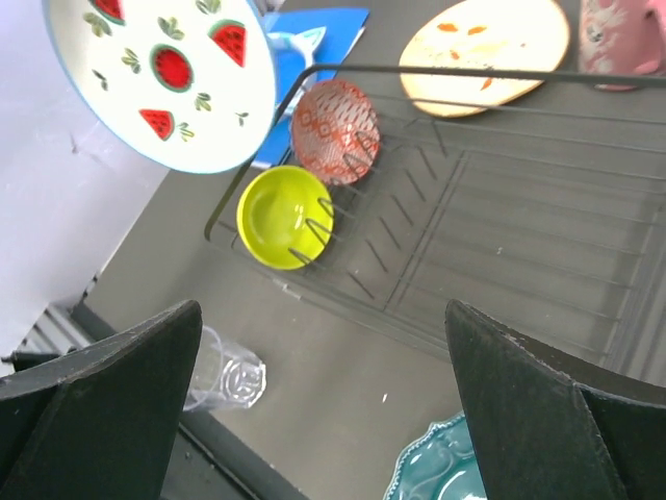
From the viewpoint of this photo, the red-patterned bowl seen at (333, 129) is 47.7 cm away.
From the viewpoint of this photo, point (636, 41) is 36.6 cm away.
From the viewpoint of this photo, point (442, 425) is 34.4 cm away.
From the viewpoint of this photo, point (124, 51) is 35.1 cm away.
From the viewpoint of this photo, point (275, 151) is 61.7 cm away.
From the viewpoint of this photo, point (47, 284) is 71.6 cm away.
